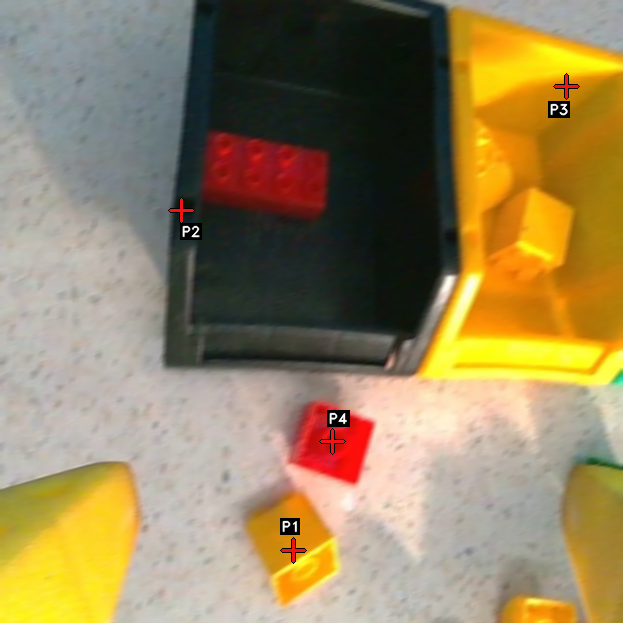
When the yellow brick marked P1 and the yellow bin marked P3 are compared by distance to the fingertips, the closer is the yellow brick.
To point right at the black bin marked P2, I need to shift 6.3 cm left and 0.7 cm up.
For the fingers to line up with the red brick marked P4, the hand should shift 0.8 cm left.
